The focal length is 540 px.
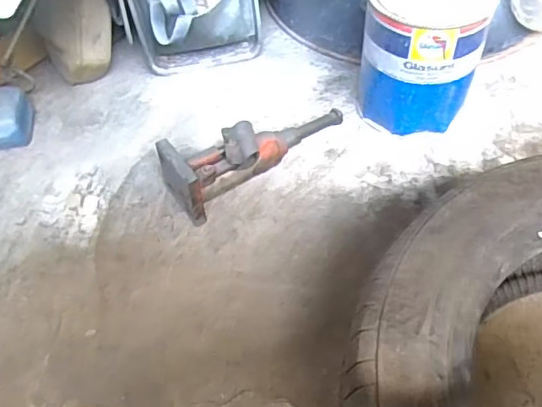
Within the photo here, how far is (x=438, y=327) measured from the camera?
0.438 metres

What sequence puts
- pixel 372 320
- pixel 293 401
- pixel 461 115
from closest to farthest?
pixel 372 320
pixel 293 401
pixel 461 115

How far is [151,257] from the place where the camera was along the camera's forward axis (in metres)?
0.708

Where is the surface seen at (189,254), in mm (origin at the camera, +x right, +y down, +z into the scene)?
(-107, 67, 708)

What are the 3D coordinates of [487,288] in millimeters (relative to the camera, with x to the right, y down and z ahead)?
(194, 76, 481)

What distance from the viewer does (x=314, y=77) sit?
935 millimetres

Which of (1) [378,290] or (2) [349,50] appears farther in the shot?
(2) [349,50]

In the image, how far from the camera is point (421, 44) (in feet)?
2.219

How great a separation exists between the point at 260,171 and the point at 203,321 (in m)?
0.229

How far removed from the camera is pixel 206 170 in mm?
691

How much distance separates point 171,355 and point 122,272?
0.461 feet

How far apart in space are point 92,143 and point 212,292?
0.344m

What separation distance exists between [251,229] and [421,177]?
257 mm

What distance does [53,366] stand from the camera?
61.7 centimetres

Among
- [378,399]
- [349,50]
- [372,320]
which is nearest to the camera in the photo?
[378,399]

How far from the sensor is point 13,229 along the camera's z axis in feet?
2.448

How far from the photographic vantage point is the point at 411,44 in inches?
26.89

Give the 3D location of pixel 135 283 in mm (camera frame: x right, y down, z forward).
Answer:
(-173, 102, 685)

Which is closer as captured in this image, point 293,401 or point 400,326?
point 400,326

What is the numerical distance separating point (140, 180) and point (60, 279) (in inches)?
7.49

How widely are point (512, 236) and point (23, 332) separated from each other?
0.553 metres

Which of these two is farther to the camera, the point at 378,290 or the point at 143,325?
the point at 143,325

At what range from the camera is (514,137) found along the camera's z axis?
31.78 inches
